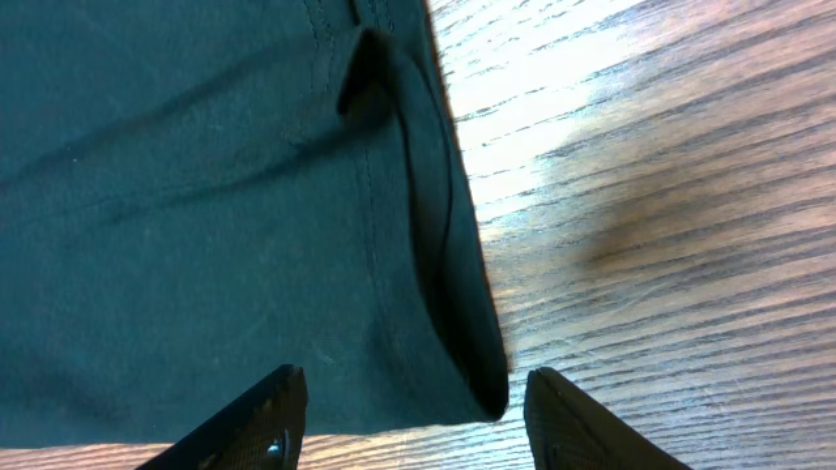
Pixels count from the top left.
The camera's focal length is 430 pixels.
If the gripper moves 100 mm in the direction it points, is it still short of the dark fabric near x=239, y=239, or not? No.
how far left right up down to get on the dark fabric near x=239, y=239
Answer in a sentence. The in-plane displacement between the gripper axis and the dark fabric near x=239, y=239 amounts to 68 mm left and 1 mm up.
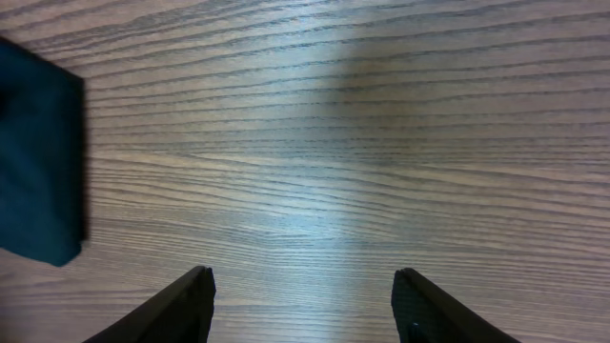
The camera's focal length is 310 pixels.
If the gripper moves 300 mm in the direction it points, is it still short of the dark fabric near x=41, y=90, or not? No.
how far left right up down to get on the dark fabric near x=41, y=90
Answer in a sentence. The in-plane displacement between the gripper axis and the dark fabric near x=41, y=90 amounts to 206 mm left and 29 mm up.
